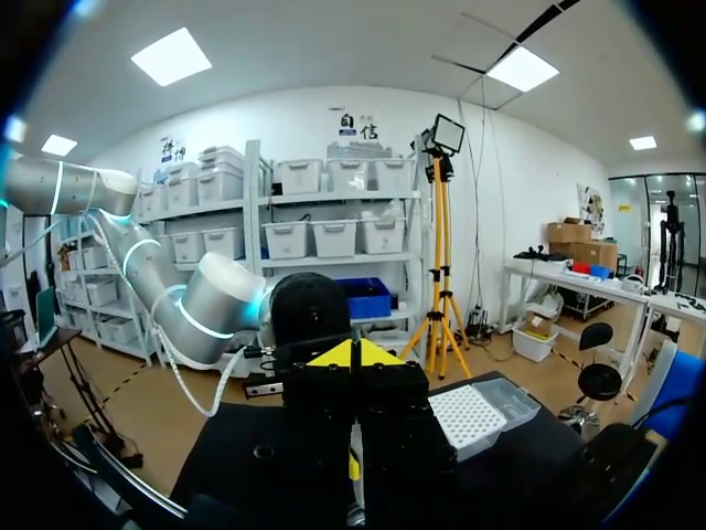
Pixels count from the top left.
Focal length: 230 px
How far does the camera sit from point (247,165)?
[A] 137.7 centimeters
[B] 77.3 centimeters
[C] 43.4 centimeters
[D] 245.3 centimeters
[A] 137.7 centimeters
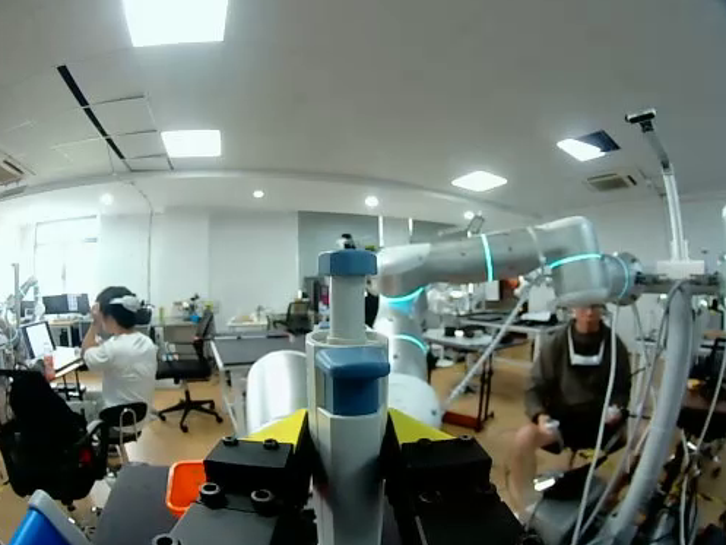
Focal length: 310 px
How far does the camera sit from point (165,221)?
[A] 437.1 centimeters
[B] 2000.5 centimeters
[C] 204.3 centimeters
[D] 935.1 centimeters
[A] 437.1 centimeters
